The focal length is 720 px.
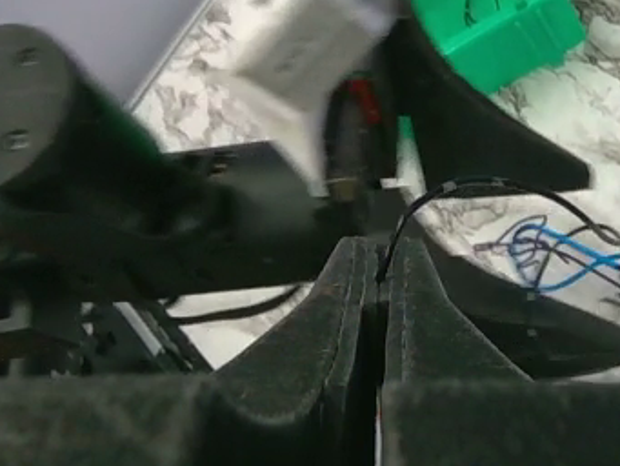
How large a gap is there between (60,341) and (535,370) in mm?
177

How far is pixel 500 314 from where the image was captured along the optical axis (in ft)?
0.733

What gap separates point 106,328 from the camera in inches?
25.24

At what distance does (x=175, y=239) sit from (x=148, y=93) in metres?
0.499

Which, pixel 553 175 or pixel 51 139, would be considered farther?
pixel 553 175

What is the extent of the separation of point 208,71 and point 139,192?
18.28 inches

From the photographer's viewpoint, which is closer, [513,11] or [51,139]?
[51,139]

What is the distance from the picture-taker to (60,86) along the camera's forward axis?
0.204m

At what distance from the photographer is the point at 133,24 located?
2.437 feet

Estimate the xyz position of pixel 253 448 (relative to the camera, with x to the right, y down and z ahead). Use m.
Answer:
(-0.003, 0.013, 0.046)

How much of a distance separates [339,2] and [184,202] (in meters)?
0.104

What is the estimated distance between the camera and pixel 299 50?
0.633 feet

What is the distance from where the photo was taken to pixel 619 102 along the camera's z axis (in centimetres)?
43.9

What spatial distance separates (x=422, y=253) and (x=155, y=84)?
2.078ft

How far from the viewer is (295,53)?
193 millimetres

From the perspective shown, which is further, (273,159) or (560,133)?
(560,133)

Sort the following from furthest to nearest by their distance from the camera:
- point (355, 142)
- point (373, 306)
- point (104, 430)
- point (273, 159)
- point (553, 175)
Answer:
1. point (553, 175)
2. point (273, 159)
3. point (355, 142)
4. point (373, 306)
5. point (104, 430)

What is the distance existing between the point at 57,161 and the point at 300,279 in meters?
0.099

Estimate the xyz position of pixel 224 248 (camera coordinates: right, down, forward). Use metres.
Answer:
(-0.029, 0.005, 0.259)

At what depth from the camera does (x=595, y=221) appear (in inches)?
16.89

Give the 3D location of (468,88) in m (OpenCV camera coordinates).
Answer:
(0.066, -0.061, 0.292)

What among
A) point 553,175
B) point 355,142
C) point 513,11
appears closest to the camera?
point 355,142

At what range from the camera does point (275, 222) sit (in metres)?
0.253
